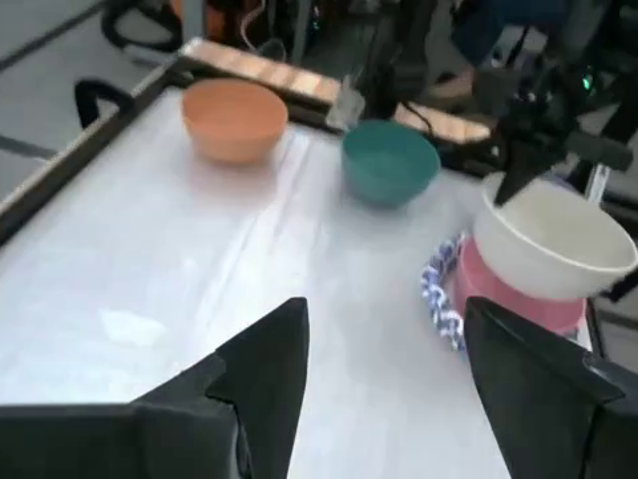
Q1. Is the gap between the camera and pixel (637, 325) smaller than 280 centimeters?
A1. yes

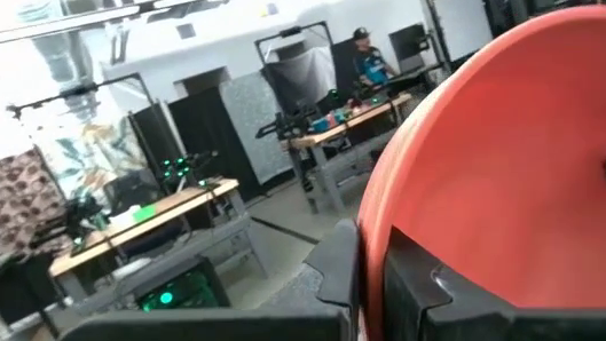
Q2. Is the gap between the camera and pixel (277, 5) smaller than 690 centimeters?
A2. yes

